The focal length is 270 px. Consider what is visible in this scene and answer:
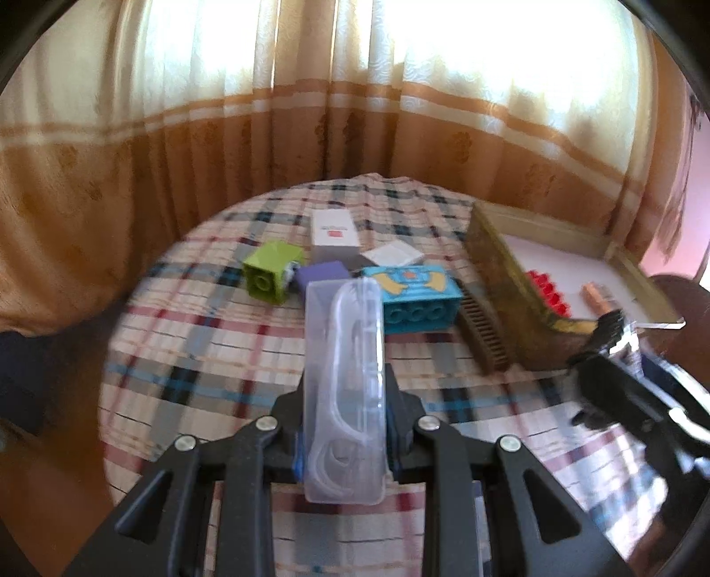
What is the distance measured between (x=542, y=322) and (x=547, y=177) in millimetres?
445

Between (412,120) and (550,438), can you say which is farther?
(412,120)

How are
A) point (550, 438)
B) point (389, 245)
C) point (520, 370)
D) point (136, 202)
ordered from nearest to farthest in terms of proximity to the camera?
point (550, 438)
point (520, 370)
point (389, 245)
point (136, 202)

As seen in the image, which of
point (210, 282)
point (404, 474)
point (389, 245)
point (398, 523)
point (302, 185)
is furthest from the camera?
point (302, 185)

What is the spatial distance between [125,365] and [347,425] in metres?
0.154

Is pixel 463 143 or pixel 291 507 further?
pixel 463 143

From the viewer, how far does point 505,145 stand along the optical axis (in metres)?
0.433

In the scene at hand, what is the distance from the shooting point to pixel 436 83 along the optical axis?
385mm

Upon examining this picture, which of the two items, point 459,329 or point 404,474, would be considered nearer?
point 404,474

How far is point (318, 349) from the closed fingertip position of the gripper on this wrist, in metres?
0.051

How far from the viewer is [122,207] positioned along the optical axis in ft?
2.370

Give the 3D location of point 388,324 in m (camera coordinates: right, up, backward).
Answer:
(0.028, -0.014, -0.182)

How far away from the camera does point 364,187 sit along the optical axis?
1.241ft

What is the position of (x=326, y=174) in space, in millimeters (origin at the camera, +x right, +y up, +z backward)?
(-50, 310, -597)

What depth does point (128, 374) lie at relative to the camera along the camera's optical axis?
0.411ft

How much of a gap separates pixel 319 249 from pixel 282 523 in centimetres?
19.5

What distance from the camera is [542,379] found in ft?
0.526

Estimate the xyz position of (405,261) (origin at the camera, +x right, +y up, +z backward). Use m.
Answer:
(0.048, 0.035, -0.218)

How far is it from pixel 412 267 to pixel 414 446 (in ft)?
0.473

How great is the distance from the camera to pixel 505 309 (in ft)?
0.643

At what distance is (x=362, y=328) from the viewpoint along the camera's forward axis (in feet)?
0.288

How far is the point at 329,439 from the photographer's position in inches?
2.88

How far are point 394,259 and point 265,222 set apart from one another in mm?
154

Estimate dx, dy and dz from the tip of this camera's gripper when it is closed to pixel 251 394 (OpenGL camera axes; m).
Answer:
(-0.053, -0.016, -0.009)

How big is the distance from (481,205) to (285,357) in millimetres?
276

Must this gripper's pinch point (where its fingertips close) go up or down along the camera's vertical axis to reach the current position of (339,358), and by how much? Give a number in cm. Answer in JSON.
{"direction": "up", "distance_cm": 1.8}

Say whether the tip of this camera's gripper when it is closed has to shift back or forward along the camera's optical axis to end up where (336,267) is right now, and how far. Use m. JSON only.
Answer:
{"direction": "forward", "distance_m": 0.077}
